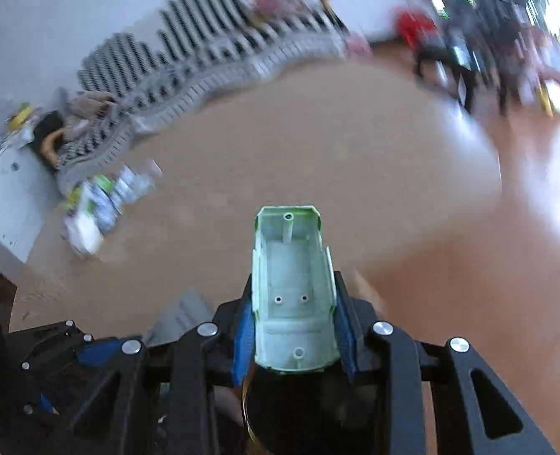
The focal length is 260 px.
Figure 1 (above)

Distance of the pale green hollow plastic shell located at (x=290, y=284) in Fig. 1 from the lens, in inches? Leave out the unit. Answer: 4.8
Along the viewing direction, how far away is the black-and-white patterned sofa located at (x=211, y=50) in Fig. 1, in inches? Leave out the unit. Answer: 38.6
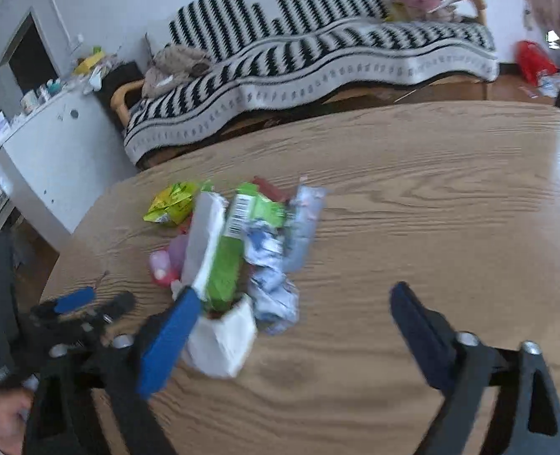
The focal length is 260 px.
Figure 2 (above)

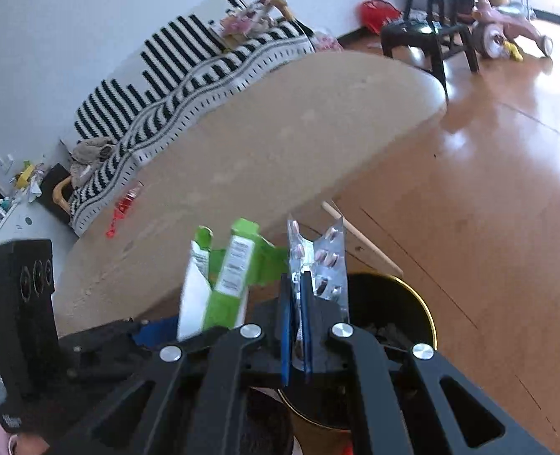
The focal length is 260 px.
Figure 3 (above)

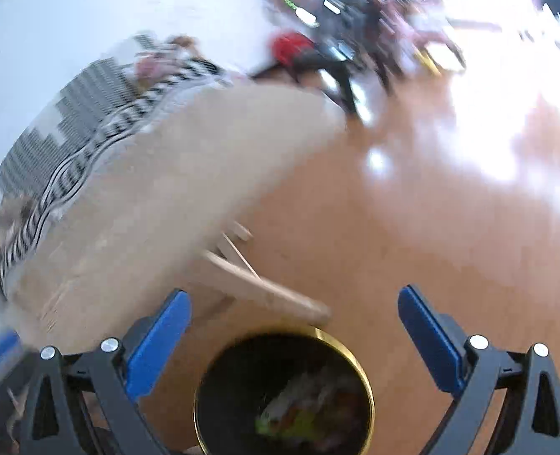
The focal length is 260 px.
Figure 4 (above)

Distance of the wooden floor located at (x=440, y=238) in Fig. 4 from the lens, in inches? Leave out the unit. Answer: 23.3
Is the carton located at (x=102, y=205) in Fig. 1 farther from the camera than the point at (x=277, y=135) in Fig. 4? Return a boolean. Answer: true
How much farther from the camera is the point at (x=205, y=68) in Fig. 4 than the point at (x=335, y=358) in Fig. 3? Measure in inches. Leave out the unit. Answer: 39.0
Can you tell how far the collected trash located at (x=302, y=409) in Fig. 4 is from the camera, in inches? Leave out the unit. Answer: 14.9
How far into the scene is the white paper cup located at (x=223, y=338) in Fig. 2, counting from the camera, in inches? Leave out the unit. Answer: 6.0
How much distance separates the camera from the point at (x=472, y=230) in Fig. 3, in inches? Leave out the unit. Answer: 21.5
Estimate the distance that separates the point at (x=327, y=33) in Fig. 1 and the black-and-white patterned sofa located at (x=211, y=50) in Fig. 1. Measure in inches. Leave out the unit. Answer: 21.8
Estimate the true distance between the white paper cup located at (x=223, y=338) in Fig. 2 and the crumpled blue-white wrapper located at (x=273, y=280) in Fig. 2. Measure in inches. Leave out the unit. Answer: 2.6
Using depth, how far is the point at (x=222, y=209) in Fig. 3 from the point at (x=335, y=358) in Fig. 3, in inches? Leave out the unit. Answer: 10.4
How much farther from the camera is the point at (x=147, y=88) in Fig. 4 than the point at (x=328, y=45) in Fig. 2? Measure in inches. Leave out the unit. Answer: 21.7
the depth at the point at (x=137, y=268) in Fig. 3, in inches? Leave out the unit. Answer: 13.5
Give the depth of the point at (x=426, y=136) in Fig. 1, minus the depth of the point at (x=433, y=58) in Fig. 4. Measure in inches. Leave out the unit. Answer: -37.2
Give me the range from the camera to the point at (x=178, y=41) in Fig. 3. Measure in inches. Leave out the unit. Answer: 49.8
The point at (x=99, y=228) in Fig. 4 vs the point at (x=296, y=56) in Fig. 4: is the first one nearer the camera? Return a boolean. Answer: true
